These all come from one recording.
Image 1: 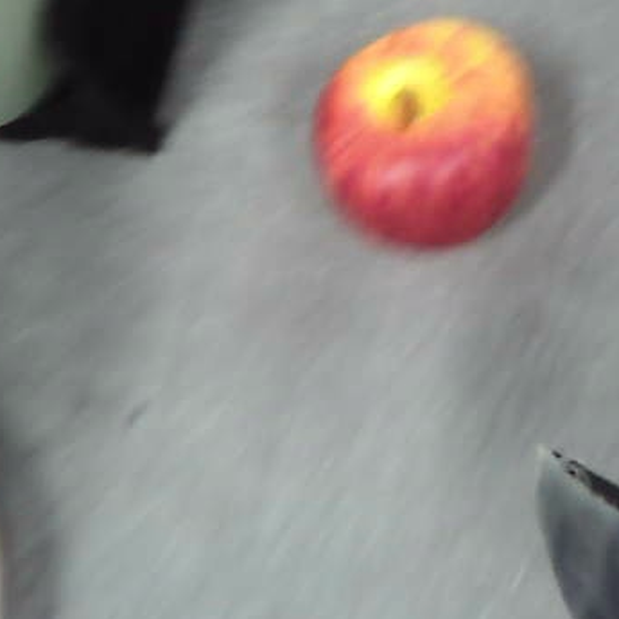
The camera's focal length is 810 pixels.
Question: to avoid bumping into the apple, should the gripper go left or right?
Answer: left

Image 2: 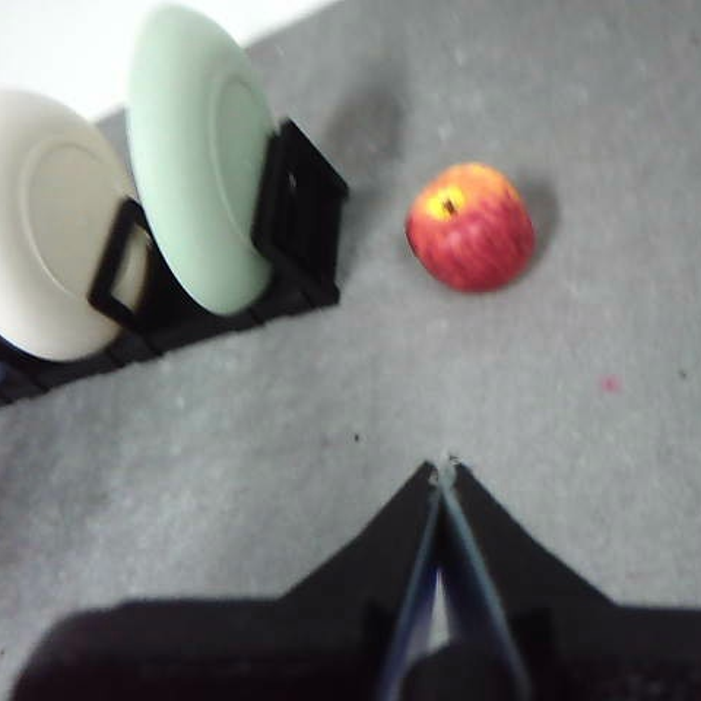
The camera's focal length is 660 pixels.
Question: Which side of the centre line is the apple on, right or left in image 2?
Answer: right

